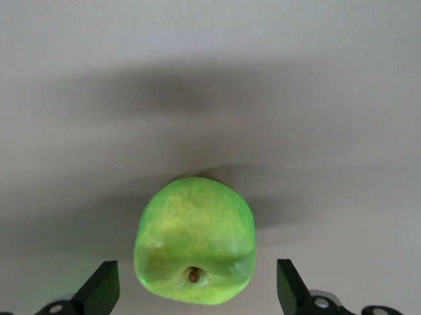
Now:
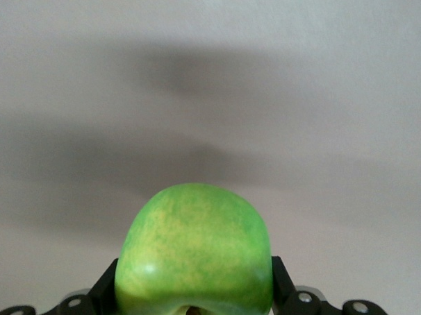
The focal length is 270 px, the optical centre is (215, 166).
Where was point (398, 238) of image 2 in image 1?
[345, 36]
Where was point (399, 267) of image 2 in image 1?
[370, 103]
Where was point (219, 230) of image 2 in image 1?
moved
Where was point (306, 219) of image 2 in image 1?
[160, 51]
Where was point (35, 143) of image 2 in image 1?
out of view
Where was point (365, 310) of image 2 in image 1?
on the gripper
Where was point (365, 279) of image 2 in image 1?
[321, 147]
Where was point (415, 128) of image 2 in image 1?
out of view
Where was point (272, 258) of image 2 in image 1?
on the gripper
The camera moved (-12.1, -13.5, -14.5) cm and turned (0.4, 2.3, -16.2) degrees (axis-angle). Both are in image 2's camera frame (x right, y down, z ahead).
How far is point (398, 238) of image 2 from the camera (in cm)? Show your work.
Same point in image 1: (345, 36)
Lens distortion: small
With the camera's turn undone = (345, 36) rotated by (-0.4, -2.3, 16.2) degrees = (362, 80)
Parallax in y = 80 - 238 = -158 px
Pixels from centre = 80 - 166 = -86 px
Depth = (focal length × move down - pixels from centre × move ahead) / parallax = (270 × (-13.5) - (-86) × (-14.5)) / (-158) = (-3645 - 1247) / (-158) = -4892 / (-158) = 31.0 cm
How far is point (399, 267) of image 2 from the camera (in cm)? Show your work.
Same point in image 1: (370, 103)
Lens distortion: small
With the camera's turn undone = (370, 103) rotated by (-0.4, -2.3, 16.2) degrees = (367, 149)
Parallax in y = 149 - 267 = -118 px
Pixels from centre = 149 - 166 = -17 px
Depth = (focal length × move down - pixels from centre × move ahead) / parallax = (270 × (-13.5) - (-17) × (-14.5)) / (-118) = (-3645 - 246.5) / (-118) = -3891.5 / (-118) = 33.0 cm
